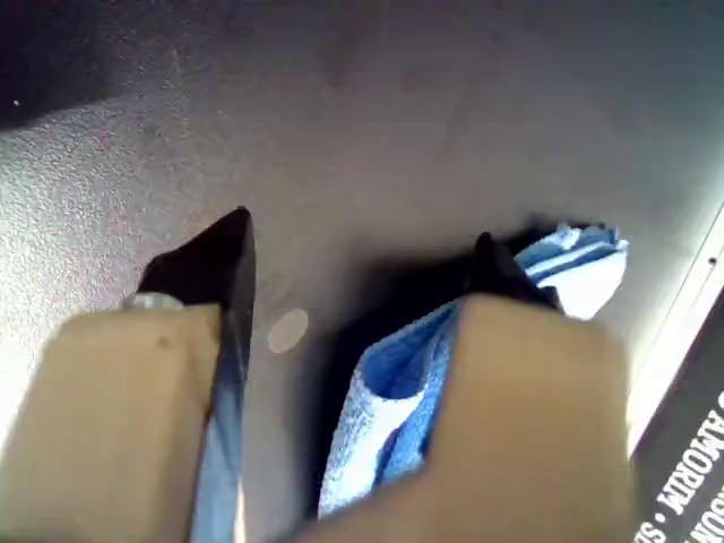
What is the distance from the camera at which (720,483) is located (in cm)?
61.8
